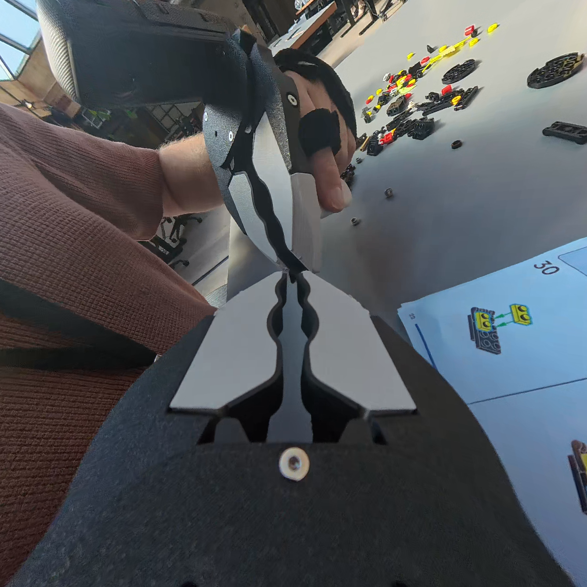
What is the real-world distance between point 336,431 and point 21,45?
797.7cm

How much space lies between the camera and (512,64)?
0.238 meters

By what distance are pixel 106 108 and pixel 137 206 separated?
20.3 cm

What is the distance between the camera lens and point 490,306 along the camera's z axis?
0.427ft

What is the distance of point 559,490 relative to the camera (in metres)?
0.083

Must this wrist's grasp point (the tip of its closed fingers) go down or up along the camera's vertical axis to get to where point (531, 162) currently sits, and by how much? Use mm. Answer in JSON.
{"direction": "up", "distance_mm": 80}

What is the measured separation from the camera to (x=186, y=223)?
3835mm

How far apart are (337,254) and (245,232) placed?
9.9 centimetres

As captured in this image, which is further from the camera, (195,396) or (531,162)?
(531,162)

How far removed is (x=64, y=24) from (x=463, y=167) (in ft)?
0.847

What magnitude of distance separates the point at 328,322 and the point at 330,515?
0.186 feet

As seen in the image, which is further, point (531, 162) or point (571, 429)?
point (531, 162)

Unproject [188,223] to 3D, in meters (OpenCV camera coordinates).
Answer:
(-1.620, -1.081, 3.809)

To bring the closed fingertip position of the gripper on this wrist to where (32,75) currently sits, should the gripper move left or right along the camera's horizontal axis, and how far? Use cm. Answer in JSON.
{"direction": "left", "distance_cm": 507.6}

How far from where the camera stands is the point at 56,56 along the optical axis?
11.5cm

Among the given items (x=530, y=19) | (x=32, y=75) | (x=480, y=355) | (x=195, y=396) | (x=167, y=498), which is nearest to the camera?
(x=167, y=498)

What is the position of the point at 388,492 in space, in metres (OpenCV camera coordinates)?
(0.018, 0.037, 0.046)

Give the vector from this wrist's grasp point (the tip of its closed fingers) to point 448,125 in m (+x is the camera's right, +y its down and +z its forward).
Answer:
(0.155, -0.157, 0.102)

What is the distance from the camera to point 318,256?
14.7 centimetres

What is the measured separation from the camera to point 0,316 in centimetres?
14.6

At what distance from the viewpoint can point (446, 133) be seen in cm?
24.1

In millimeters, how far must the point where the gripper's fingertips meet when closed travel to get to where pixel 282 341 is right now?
95

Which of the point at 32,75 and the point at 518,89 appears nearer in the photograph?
the point at 518,89

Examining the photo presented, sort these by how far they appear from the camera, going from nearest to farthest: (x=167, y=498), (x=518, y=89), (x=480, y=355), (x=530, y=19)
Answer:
(x=167, y=498), (x=480, y=355), (x=518, y=89), (x=530, y=19)

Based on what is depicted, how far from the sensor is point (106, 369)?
171mm

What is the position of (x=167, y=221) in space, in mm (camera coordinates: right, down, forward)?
(-1883, -1080, 3678)

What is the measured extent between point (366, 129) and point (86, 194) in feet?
1.176
